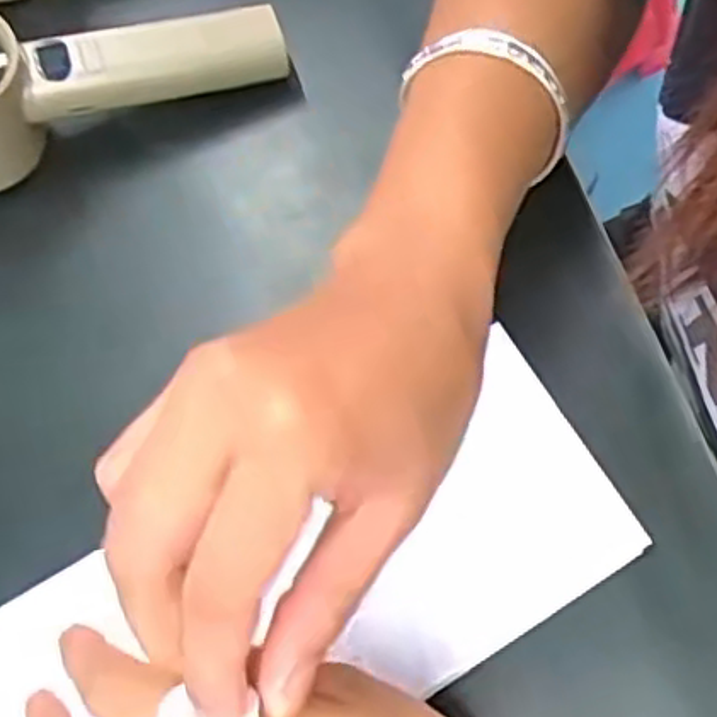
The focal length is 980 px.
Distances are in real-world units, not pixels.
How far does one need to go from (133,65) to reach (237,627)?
261 mm

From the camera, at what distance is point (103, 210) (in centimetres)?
42.6

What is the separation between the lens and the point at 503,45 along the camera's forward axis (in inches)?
12.62

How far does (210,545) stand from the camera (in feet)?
0.751

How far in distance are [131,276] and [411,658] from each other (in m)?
0.193

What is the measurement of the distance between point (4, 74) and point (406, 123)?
17.2 centimetres

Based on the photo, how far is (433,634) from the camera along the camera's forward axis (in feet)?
1.108

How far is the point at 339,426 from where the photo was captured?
9.06 inches

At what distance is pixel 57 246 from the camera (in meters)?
0.420

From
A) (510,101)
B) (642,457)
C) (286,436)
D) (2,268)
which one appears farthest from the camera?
(2,268)

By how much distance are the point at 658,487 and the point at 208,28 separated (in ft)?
0.857

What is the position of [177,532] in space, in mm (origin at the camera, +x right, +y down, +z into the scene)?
(-41, 40, 232)

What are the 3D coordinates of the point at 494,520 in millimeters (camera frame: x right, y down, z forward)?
(49, 58, 347)

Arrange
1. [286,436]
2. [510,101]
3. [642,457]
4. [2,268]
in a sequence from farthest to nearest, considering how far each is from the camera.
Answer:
1. [2,268]
2. [642,457]
3. [510,101]
4. [286,436]

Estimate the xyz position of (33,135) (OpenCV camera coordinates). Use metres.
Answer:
(-0.131, -0.091, 0.409)

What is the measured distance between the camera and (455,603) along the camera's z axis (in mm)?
341

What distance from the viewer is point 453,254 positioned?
0.289 metres

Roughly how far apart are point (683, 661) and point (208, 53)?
0.303m

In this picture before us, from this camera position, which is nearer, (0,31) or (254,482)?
(254,482)

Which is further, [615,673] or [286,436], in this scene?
[615,673]

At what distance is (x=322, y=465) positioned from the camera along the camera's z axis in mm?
227

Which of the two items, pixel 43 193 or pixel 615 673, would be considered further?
pixel 43 193

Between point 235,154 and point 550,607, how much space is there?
0.232 m
